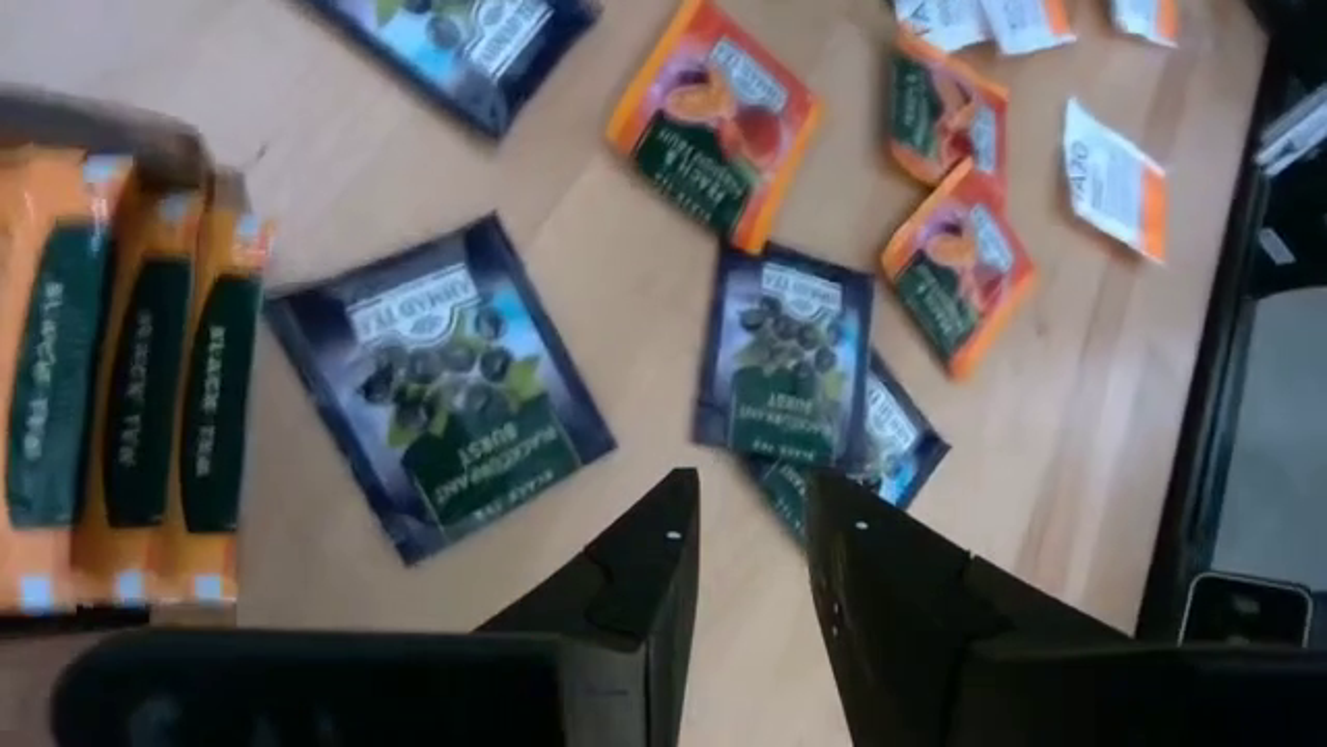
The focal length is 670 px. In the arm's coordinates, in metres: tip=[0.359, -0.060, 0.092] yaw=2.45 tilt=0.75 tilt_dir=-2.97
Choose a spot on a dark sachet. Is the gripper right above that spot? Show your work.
Dark sachet: pixel (421, 341)
Spot straight below the gripper: (536, 503)
Offset right in the image ≈ -0.034 m
Offset up in the image ≈ 0.041 m
Image right, in the arm's axes = (cos(yaw), sin(yaw)) = (cos(2.45), sin(2.45)) = (-0.770, 0.638)
Image up, in the arm's axes = (-sin(yaw), cos(yaw)) = (-0.638, -0.770)
Move = offset right × image right + offset up × image up = -0.034 × (-0.770, 0.638) + 0.041 × (-0.638, -0.770) = (0.000, -0.053) m
Goal = tip + move = (0.359, -0.060) + (0.000, -0.053) = (0.359, -0.113) m
Length of the move = √(0.000² + (-0.053)²) = 0.053 m
Lined up (within 0.02 m)? 0.053 ≥ 0.02, so no
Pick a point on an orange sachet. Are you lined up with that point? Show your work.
Orange sachet: pixel (716, 117)
Spot straight below the gripper: (536, 503)
Offset right in the image ≈ 0.055 m
Offset up in the image ≈ 0.130 m
Image right, in the arm's axes = (cos(yaw), sin(yaw)) = (cos(2.45), sin(2.45)) = (-0.770, 0.638)
Image up, in the arm's axes = (-sin(yaw), cos(yaw)) = (-0.638, -0.770)
Move = offset right × image right + offset up × image up = 0.055 × (-0.770, 0.638) + 0.130 × (-0.638, -0.770) = (-0.125, -0.065) m
Goal = tip + move = (0.359, -0.060) + (-0.125, -0.065) = (0.234, -0.125) m
Length of the move = √((-0.125)² + (-0.065)²) = 0.141 m
Lined up (within 0.02 m)? 0.141 ≥ 0.02, so no
